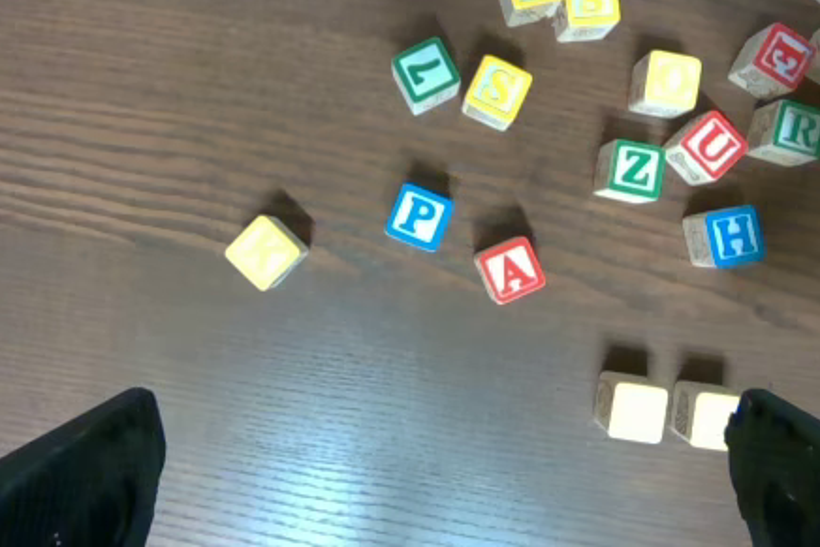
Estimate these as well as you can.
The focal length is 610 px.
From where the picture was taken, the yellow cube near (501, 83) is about 0.342 meters away.
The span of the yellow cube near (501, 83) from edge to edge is 0.029 meters.
